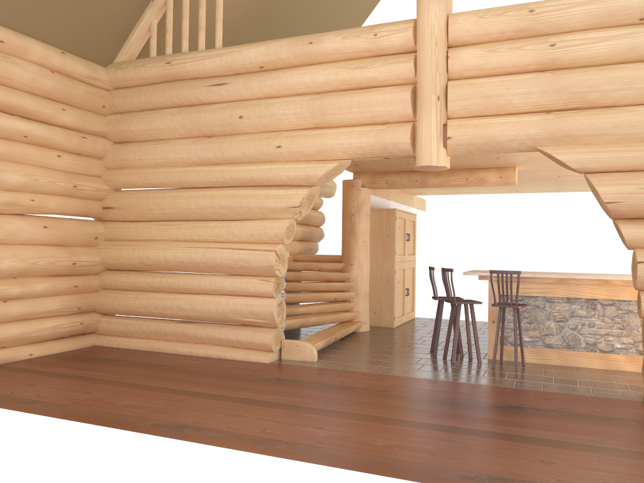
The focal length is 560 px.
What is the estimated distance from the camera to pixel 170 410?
17.5 ft

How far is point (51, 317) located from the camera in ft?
26.6

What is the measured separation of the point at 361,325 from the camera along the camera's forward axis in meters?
10.5

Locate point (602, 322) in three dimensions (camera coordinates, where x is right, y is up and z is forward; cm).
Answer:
(383, -111, 762)

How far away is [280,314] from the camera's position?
25.3ft

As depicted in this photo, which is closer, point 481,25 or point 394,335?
point 481,25

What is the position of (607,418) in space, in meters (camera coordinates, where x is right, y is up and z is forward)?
(2.71, -1.68, 5.29)

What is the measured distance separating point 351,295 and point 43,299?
5245mm

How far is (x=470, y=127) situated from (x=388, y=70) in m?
1.32

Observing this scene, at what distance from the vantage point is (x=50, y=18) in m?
7.65

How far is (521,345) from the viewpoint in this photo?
7.61 metres

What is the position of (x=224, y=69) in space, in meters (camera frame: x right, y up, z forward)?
(-1.41, 2.50, 8.09)

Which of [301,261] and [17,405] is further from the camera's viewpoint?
[301,261]

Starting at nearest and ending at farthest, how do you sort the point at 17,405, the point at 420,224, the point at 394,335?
1. the point at 17,405
2. the point at 394,335
3. the point at 420,224

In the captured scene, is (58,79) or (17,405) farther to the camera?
(58,79)

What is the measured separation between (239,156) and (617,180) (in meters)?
4.76

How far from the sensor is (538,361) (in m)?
7.86

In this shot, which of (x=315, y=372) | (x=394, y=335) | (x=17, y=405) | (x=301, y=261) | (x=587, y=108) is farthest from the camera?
(x=301, y=261)

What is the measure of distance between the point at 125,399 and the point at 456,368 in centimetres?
417

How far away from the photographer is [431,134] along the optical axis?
22.1 feet

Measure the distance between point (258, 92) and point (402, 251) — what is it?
536 cm

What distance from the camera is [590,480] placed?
12.6ft

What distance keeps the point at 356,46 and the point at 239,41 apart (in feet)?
14.1
